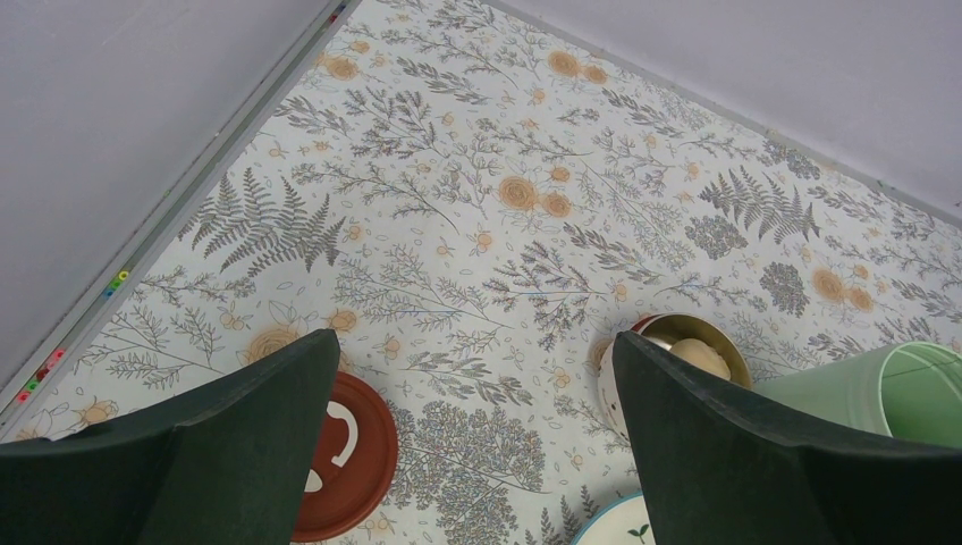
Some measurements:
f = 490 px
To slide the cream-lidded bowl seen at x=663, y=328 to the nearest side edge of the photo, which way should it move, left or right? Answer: right
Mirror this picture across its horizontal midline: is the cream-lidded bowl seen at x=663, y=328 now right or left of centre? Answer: right
